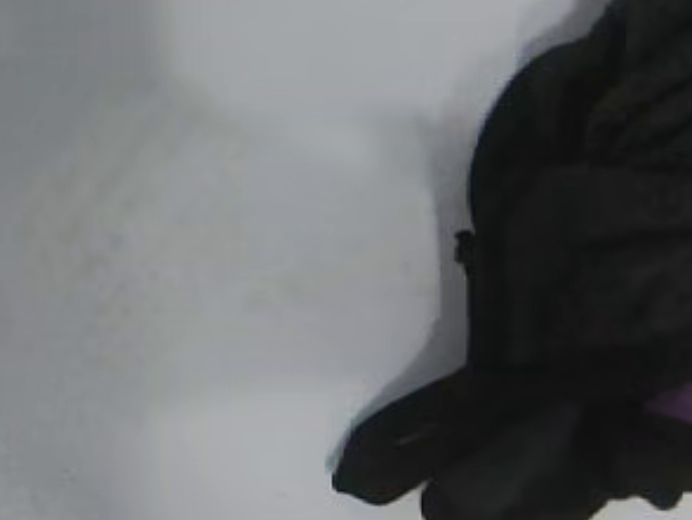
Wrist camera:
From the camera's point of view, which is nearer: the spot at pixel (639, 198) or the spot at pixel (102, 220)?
the spot at pixel (639, 198)
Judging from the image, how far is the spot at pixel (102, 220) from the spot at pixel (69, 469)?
0.058 meters
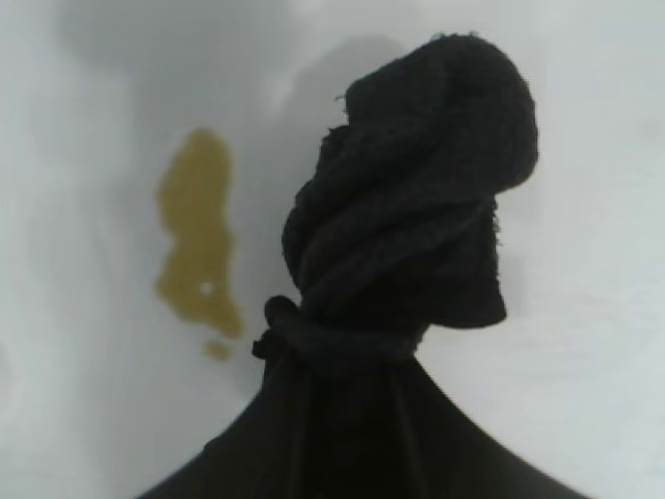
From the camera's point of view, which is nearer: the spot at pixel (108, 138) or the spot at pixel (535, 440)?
the spot at pixel (535, 440)
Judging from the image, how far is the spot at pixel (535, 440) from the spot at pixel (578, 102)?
0.116 meters
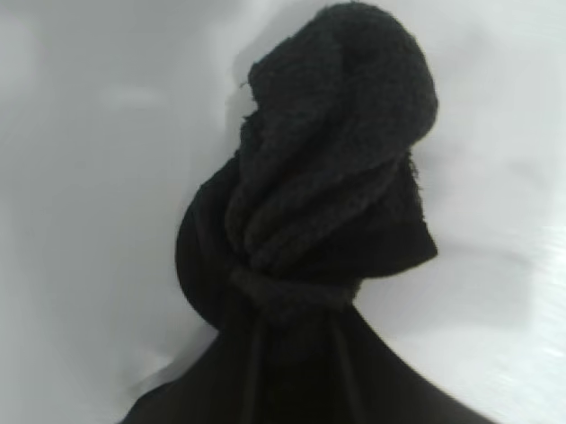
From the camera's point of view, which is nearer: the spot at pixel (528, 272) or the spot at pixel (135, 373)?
the spot at pixel (528, 272)
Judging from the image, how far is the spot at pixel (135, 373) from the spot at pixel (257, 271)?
0.074 meters
